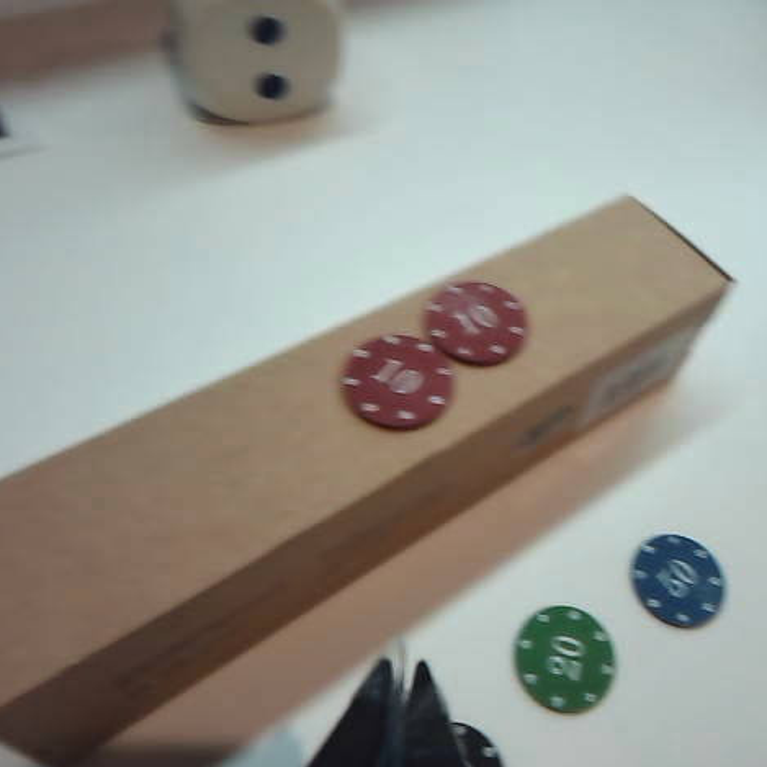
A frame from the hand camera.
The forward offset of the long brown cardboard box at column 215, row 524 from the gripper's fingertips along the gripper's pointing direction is 10.7 centimeters.
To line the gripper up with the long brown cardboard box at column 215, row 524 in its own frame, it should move 6.7 centimeters left and 6.0 centimeters down.
